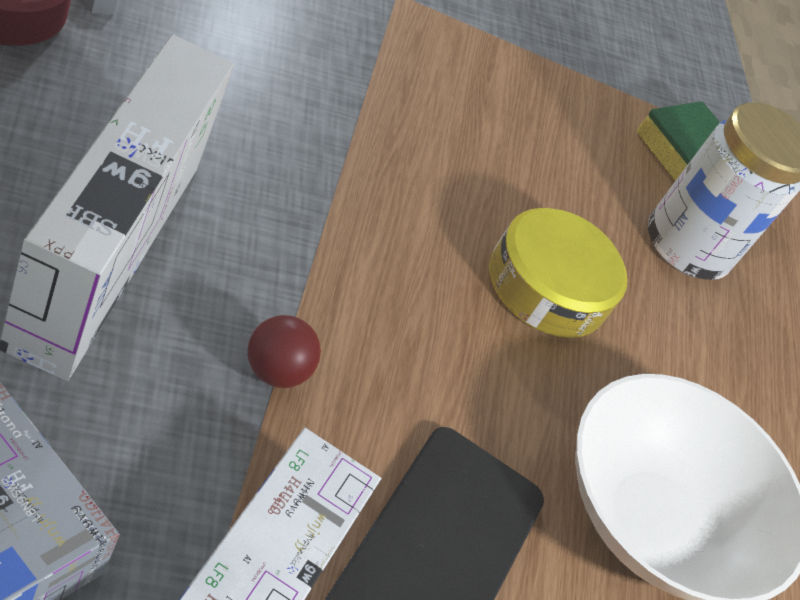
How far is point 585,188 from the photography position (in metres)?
0.924

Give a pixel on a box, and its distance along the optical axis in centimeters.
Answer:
(112, 209), 63.1 centimeters

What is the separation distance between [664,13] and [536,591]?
605 mm

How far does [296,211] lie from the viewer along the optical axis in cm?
80.5

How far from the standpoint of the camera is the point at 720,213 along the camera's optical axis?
33.64 inches

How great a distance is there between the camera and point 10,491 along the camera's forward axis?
57.4cm

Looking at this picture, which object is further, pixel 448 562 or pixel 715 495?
pixel 715 495

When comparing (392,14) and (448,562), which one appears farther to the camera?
(392,14)

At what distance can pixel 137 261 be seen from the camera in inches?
28.24

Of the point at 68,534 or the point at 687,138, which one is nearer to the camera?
the point at 68,534

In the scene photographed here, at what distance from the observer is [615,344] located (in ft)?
2.736

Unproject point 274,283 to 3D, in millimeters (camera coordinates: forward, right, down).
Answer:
(761, -74, -10)

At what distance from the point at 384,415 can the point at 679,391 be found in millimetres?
182

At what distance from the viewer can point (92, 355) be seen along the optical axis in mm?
683

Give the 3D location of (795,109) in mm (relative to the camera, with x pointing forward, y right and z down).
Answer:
(2287, 700, -337)

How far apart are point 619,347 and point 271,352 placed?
0.257 m

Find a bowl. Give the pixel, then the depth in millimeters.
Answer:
(688,490), 772 millimeters

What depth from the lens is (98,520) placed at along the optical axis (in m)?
0.581

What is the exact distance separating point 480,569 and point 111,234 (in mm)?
256
